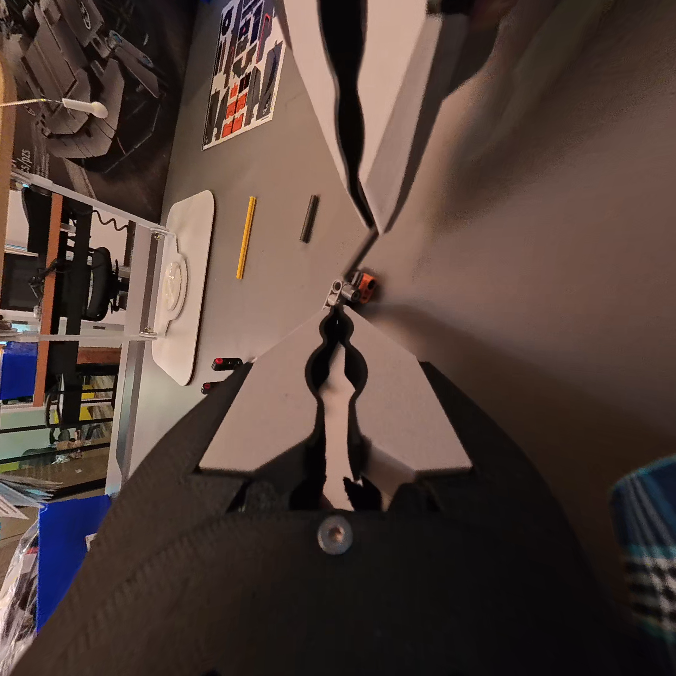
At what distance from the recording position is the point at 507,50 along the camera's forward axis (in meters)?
0.115

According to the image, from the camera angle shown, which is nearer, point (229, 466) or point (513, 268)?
point (229, 466)

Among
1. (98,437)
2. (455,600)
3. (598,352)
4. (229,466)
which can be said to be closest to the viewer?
(455,600)

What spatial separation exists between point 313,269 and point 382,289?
0.193 ft

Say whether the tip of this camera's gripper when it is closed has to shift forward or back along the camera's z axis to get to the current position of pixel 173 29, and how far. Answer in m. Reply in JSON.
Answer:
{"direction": "forward", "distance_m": 0.230}

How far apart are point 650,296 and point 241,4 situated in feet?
1.421

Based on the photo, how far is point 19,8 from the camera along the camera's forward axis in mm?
300

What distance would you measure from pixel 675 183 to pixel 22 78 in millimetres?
568

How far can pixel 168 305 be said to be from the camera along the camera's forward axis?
1.190 ft

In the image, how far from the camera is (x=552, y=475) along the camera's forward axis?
9.7 centimetres

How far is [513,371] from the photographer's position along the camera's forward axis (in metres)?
0.107

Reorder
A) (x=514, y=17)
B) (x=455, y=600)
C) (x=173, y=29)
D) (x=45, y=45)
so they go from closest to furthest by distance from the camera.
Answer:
(x=455, y=600), (x=514, y=17), (x=45, y=45), (x=173, y=29)

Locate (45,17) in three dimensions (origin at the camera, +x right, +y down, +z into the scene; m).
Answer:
(-0.322, -0.353, 0.313)

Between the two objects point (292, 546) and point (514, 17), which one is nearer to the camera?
point (292, 546)

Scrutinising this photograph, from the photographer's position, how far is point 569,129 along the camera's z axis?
0.099 metres

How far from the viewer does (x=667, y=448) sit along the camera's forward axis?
0.262 ft

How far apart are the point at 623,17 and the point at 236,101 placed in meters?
0.306

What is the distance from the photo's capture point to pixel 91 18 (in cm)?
33.3

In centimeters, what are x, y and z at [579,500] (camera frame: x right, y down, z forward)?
(7.8, 5.3, 9.2)

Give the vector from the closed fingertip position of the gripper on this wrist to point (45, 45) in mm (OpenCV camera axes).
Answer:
(-330, -315, 169)

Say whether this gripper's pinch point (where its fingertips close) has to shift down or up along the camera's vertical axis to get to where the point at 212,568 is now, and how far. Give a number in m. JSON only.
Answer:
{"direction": "down", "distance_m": 0.052}

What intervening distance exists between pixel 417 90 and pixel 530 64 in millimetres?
74

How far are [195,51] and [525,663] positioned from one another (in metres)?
0.589

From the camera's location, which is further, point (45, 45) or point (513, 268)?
point (45, 45)

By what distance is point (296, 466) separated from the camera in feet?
0.227

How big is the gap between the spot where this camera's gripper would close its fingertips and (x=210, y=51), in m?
0.416

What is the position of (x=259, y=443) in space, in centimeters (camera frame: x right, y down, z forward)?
(-1.9, 2.6, 6.9)
